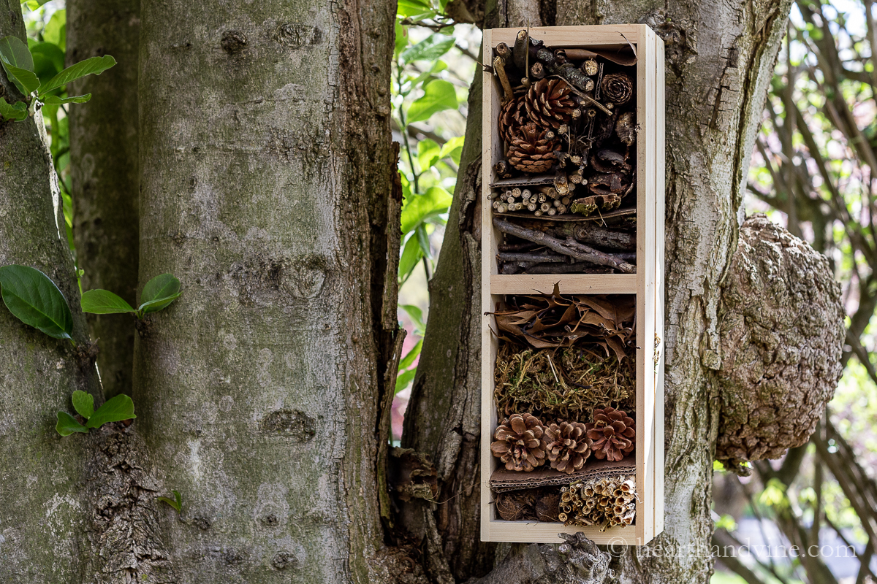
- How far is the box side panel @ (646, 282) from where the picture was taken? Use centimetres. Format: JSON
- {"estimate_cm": 74.1}
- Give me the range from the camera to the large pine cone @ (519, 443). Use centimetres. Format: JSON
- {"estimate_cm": 75.0}
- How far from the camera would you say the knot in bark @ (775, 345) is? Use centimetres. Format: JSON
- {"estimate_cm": 83.5}
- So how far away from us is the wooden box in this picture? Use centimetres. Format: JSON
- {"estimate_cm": 74.7}
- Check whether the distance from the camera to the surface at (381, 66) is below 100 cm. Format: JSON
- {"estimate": true}
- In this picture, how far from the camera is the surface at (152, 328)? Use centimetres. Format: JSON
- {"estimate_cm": 75.5}
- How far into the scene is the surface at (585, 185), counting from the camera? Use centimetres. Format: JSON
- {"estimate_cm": 74.8}
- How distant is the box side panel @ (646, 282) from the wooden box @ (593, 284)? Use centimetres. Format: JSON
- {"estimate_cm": 3.6}
